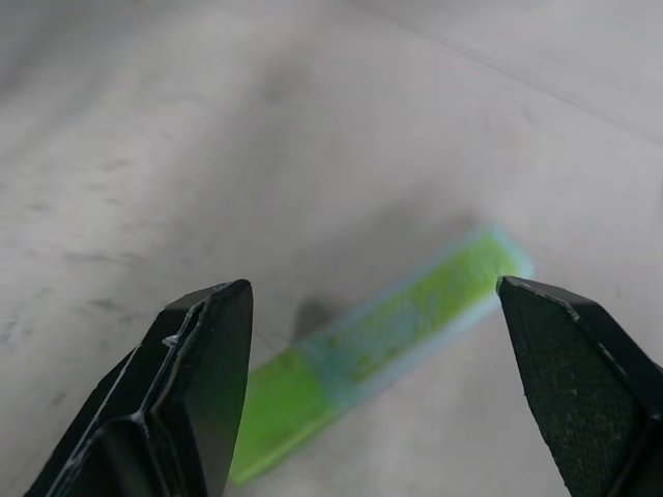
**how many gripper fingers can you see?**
there are two gripper fingers in view.

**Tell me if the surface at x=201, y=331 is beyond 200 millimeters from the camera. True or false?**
False.

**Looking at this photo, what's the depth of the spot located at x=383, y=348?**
Approximately 125 millimeters.

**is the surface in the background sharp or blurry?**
it's blurry and out of focus.

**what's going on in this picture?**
a long, green and pale blue object with a worn-looking surface is lying on a scuffed grey surface, with dark gripper fingers at the bottom left and right.

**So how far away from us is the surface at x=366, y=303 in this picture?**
It's 132 millimeters away.

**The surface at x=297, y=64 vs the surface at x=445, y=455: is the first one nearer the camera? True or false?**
False.

